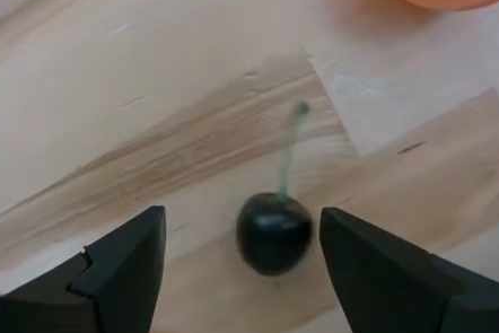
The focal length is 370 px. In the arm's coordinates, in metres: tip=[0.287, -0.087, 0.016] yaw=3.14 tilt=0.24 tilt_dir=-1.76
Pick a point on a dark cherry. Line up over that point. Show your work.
Dark cherry: pixel (273, 220)
Where the gripper would land: (230, 191)
Error right in the picture ~ 0.014 m
Error up in the picture ~ -0.007 m
Picture right, in the arm's axes = (cos(yaw), sin(yaw)) = (cos(3.14), sin(3.14)) = (-1.000, 0.002)
Picture up, in the arm's axes = (-sin(yaw), cos(yaw)) = (-0.002, -1.000)
Move = error right * picture right + error up * picture up = 0.014 * (-1.000, 0.002) + (-0.007) * (-0.002, -1.000) = (-0.014, 0.007) m
Target = tip + move = (0.287, -0.087) + (-0.014, 0.007) = (0.273, -0.080) m
Length of the move = sqrt((-0.014)**2 + 0.007**2) = 0.016 m
Lined up before moving (within 0.02 m)? 0.016 < 0.02, so yes
